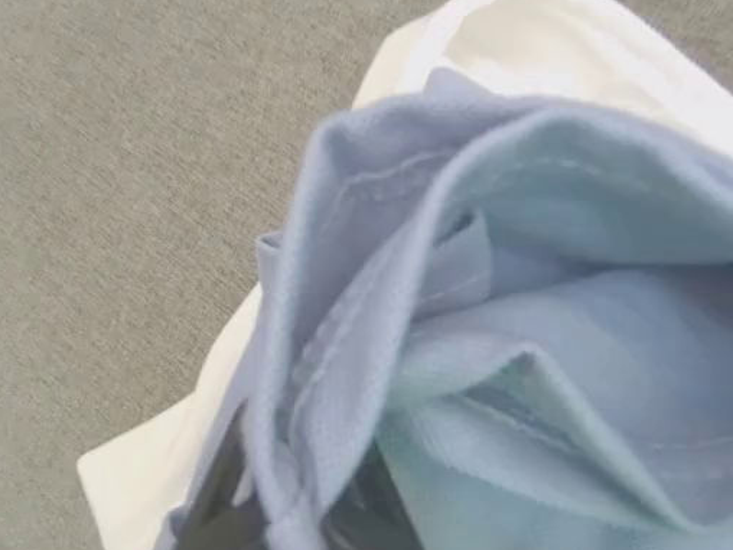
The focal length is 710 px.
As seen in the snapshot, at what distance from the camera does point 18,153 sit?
261 millimetres

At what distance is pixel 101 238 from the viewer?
234 millimetres

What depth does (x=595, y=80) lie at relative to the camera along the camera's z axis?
0.566 feet

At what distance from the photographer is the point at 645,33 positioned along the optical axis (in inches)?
6.70

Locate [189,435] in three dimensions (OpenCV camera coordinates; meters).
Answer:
(-0.051, 0.047, 0.201)

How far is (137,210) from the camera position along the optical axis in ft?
0.757

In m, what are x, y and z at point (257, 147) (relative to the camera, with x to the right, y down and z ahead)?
(-0.033, -0.038, 0.220)

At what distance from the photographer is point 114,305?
22.6 cm

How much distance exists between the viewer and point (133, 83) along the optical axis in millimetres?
247

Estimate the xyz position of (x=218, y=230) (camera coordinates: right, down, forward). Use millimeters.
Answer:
(-45, -13, 216)

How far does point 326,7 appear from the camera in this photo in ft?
0.744

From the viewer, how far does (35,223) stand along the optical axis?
9.80 inches
